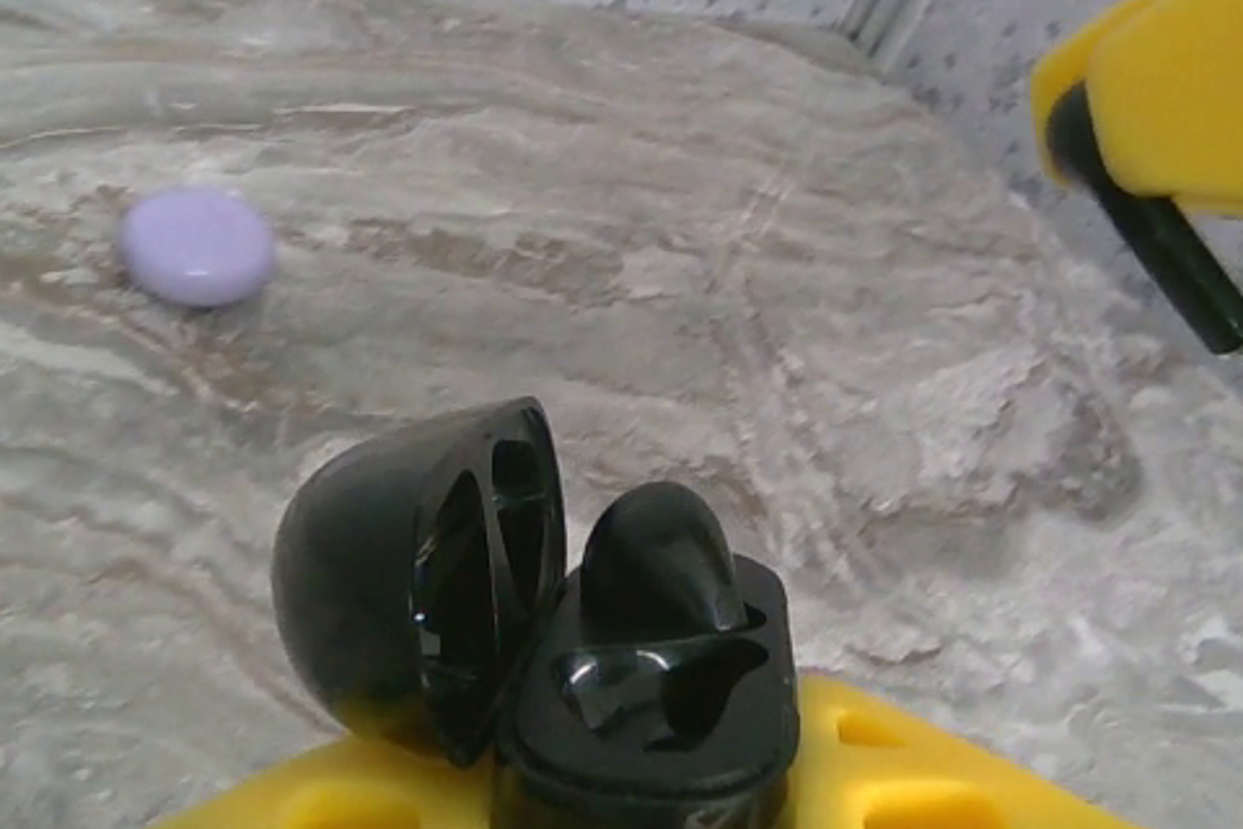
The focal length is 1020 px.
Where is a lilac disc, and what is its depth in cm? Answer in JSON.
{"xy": [198, 247], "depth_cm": 33.5}
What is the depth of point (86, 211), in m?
0.353
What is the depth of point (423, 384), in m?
0.357
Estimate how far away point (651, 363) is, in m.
0.413
